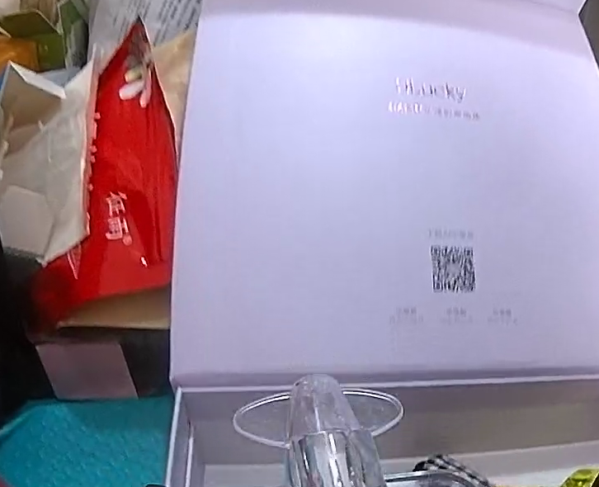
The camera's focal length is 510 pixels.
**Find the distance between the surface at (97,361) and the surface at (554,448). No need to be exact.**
~23 cm.

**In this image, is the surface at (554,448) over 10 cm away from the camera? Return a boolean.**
True

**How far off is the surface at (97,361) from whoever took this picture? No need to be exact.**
~23 cm.

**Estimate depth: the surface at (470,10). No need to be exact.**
~25 cm.

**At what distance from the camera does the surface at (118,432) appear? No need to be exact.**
~22 cm.

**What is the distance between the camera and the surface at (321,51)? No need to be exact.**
~23 cm.

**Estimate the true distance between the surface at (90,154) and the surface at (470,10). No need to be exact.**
~21 cm.

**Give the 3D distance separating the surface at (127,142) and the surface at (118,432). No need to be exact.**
~14 cm.

